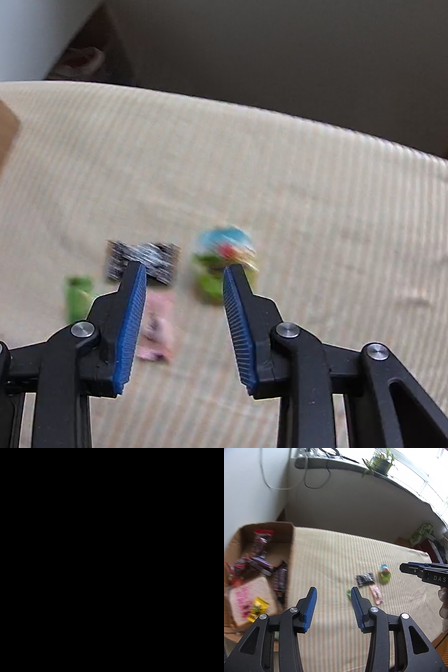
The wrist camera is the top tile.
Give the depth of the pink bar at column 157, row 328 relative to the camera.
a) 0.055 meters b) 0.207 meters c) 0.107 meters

b

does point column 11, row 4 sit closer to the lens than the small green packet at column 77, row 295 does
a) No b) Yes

a

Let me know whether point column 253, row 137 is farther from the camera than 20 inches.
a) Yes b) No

b

